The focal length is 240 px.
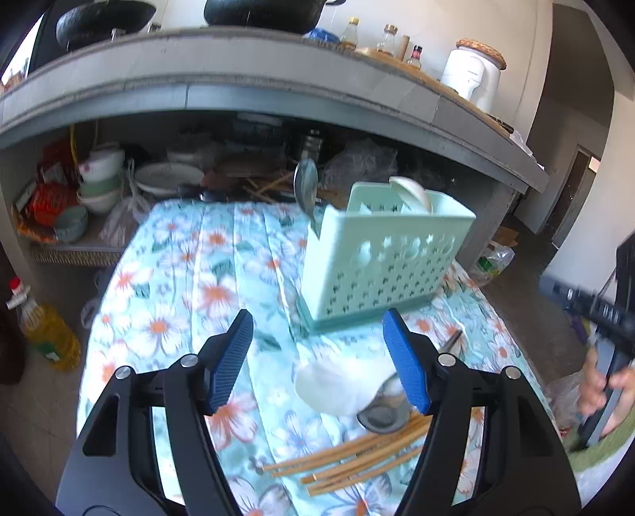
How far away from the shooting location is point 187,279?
0.25 meters

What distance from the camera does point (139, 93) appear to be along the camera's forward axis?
0.727ft

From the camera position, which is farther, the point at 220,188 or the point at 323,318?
the point at 220,188

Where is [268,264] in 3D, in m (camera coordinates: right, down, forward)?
(-0.063, 0.016, 0.304)

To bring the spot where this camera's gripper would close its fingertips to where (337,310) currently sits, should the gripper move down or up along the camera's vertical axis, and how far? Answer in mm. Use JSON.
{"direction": "down", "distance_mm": 24}

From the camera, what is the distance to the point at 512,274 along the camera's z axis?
5.328 ft

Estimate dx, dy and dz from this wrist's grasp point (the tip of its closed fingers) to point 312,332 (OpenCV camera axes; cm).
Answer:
(-0.6, 4.8, 11.4)

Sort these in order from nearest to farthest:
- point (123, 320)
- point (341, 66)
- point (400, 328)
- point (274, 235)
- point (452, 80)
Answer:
1. point (400, 328)
2. point (123, 320)
3. point (341, 66)
4. point (274, 235)
5. point (452, 80)

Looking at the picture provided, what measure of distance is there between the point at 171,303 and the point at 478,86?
99.2 cm

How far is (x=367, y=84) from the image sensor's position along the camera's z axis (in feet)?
0.90

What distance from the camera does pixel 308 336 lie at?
0.24 meters

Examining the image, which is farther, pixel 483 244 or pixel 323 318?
pixel 483 244

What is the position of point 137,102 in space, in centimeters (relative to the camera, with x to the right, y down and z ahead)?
(-26.7, -22.1, 23.2)

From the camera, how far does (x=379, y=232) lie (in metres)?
0.19

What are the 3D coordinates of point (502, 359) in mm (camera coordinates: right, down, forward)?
(273, 159, 260)

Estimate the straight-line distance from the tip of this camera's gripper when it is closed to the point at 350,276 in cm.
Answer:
8.9

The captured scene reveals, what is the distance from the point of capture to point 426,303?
0.31 m

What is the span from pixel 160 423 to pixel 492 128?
2.155 ft

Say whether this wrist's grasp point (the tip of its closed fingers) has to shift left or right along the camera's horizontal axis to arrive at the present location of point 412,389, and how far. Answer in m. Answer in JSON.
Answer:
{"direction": "right", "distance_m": 0.033}

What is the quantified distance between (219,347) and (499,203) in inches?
31.45

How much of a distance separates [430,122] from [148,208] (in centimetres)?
60.2

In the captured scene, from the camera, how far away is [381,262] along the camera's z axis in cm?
21.7

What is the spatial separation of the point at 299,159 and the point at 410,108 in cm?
54.0

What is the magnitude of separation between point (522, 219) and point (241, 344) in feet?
17.03

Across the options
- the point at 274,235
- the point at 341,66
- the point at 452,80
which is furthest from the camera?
the point at 452,80

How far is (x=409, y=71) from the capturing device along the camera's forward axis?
0.917 ft

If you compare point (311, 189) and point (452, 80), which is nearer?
point (311, 189)
